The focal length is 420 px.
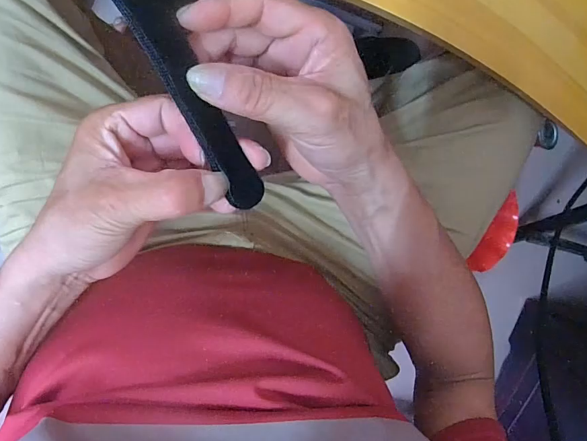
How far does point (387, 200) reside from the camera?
24.8 centimetres

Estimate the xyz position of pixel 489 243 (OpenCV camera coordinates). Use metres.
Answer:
(0.501, 0.039, 0.960)

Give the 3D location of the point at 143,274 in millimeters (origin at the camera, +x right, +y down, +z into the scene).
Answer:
(-108, 39, 282)

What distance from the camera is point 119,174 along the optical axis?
0.620ft

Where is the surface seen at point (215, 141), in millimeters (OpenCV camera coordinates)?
(-37, -39, 199)

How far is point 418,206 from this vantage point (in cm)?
25.8

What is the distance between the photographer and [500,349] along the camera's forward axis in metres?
1.133

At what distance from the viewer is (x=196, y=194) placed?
0.625 ft

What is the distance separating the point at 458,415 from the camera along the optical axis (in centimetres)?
30.6

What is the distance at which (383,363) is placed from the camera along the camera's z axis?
38.0 cm

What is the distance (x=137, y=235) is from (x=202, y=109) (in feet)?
0.308

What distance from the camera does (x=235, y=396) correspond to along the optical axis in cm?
21.5

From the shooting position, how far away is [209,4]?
174mm
